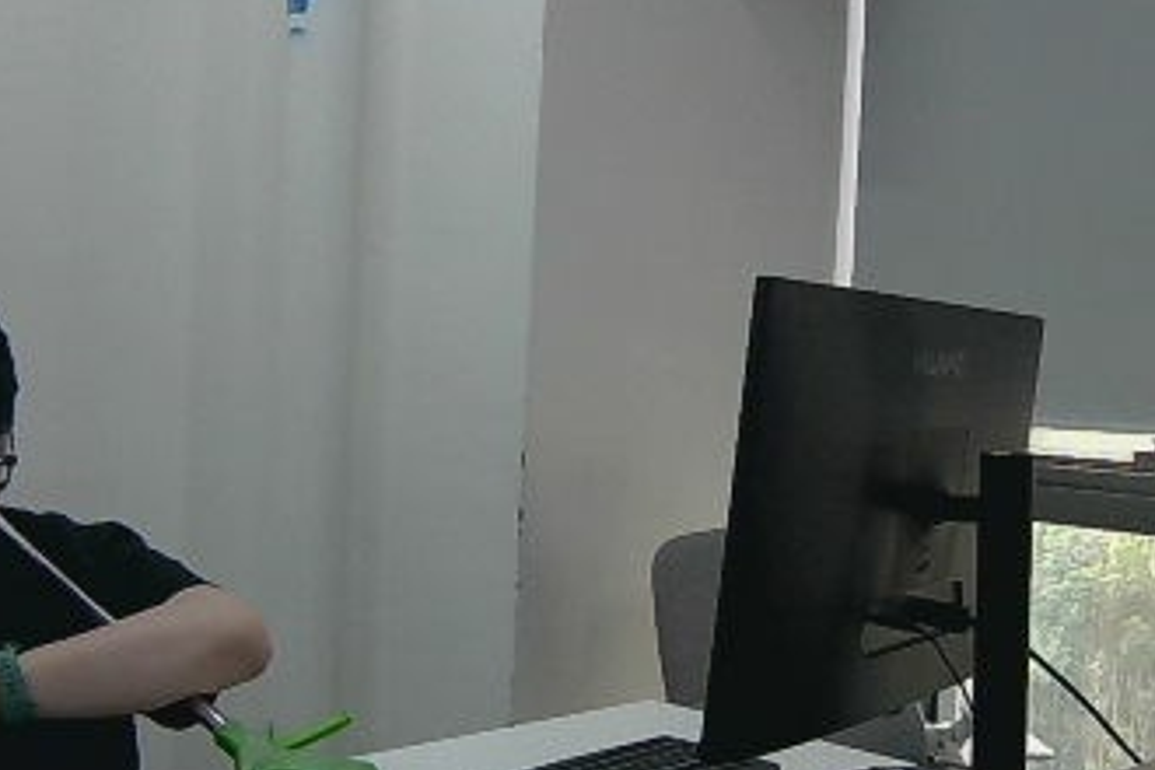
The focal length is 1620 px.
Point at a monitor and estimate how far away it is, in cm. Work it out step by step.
Location: (876, 400)
Edges: (848, 727), (899, 300)
Size in the image = sqrt((899 - 848)**2 + (727 - 300)**2) = 430 px
True size ~ 31.6 cm
Depth = focal length * true size / size in the image = 1620 * 31.6 / 430 = 119.1 cm
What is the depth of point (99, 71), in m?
2.563
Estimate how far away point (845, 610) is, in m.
1.166
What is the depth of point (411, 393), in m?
2.601
